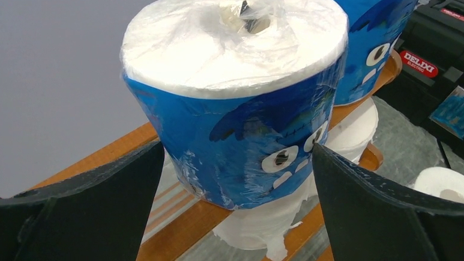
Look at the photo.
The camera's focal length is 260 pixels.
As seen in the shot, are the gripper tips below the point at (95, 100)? yes
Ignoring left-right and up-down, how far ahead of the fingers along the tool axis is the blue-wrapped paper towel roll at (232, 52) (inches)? 0.3
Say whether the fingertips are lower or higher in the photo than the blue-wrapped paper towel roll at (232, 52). lower
